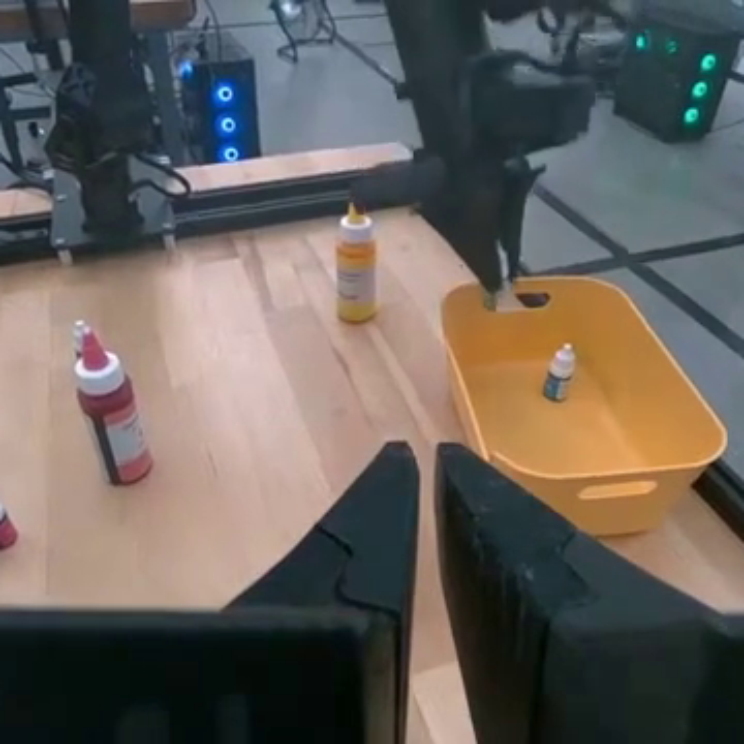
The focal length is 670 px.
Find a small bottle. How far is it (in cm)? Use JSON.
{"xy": [108, 406], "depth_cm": 42.7}
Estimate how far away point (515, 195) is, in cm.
45.1
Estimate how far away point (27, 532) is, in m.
0.44
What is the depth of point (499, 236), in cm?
45.5
